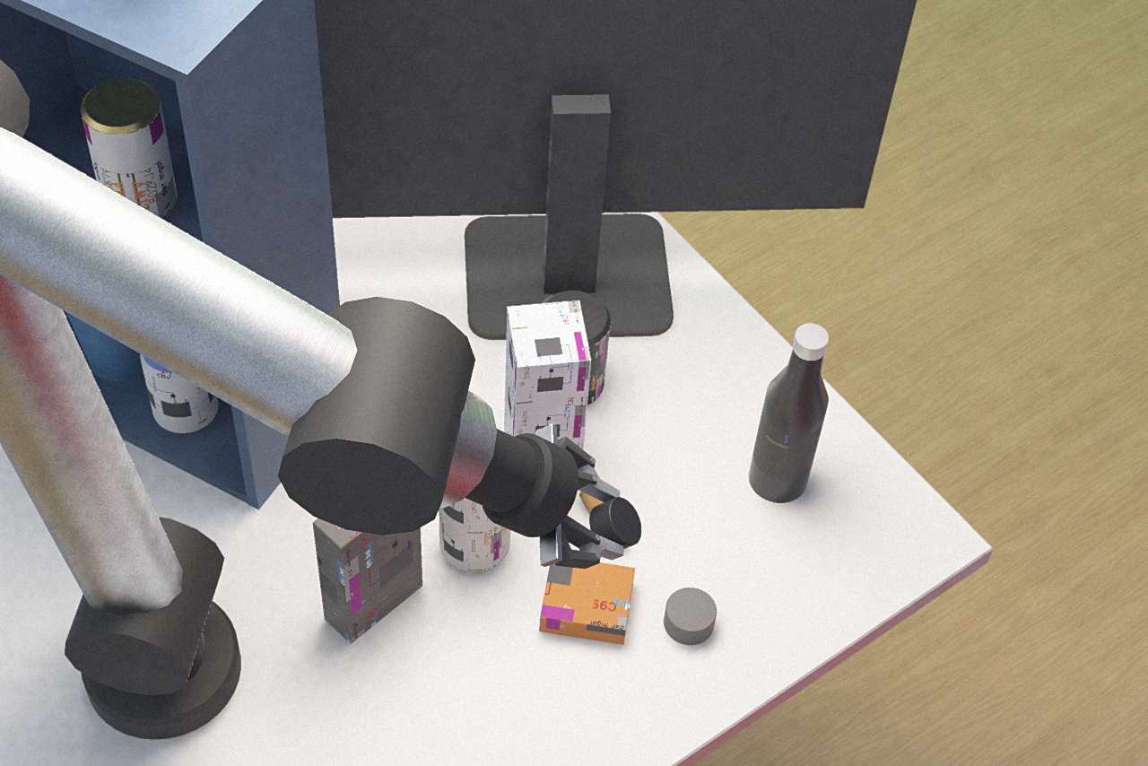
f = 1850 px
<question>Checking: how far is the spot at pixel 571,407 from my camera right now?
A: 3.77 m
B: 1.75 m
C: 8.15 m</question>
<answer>B</answer>
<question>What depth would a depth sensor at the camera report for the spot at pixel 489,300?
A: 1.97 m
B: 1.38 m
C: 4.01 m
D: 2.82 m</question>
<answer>A</answer>
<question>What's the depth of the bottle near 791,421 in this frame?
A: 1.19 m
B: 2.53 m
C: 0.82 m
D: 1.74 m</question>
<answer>D</answer>
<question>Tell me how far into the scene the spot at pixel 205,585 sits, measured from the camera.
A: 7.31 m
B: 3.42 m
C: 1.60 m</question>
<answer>C</answer>
